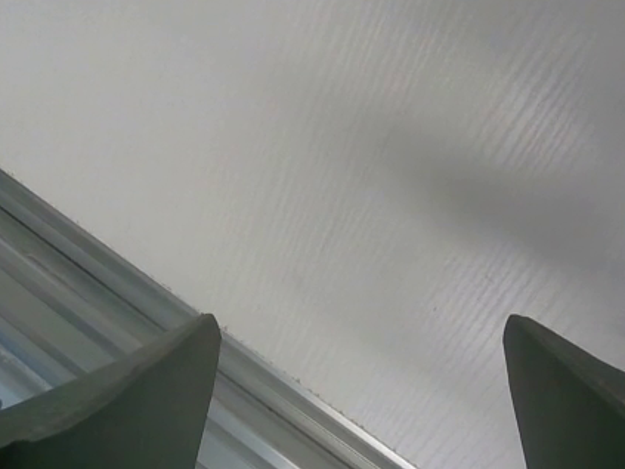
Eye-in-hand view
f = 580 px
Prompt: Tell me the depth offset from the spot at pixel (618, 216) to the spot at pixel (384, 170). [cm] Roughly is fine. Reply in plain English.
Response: The spot at pixel (384, 170) is 4 cm farther back.

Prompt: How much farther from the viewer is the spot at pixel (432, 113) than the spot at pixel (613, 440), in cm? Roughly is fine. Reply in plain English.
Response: 14 cm farther.

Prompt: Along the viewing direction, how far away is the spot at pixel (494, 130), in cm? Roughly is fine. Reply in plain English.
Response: Somewhere near 21 cm.

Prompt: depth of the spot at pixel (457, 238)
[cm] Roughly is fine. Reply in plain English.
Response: About 23 cm from the camera.

